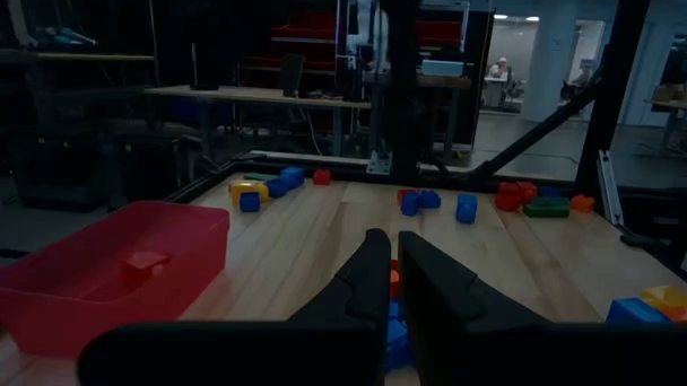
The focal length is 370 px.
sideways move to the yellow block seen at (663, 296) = right: 30.5 centimeters
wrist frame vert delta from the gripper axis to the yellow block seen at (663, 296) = down: 18.4 centimeters
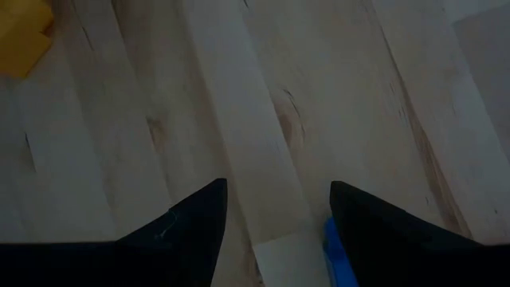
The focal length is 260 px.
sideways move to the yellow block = left: 17.2 centimeters
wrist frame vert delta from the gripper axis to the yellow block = up: 7.8 centimeters
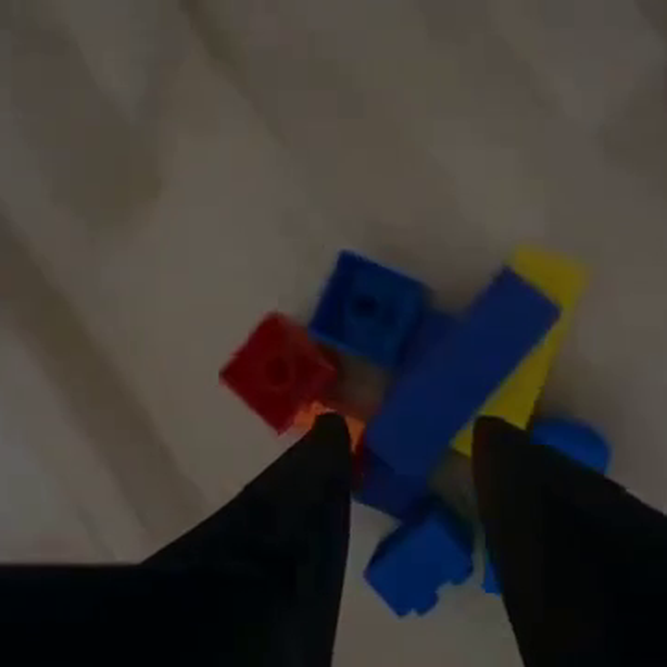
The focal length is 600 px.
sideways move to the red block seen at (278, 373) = left: 4.4 centimeters
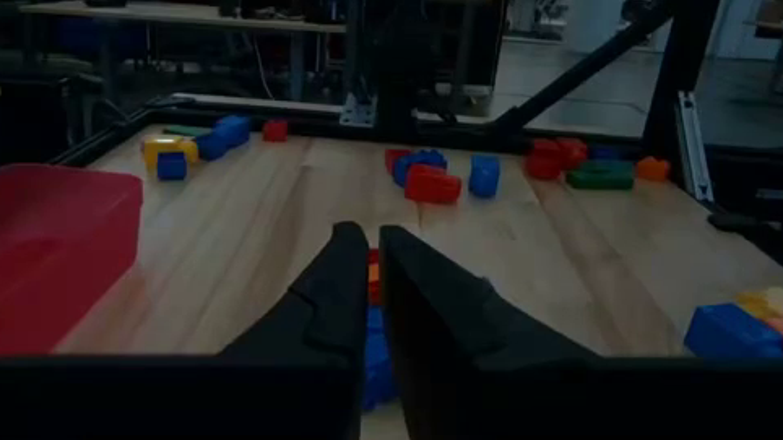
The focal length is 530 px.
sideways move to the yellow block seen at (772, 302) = right: 30.8 centimeters
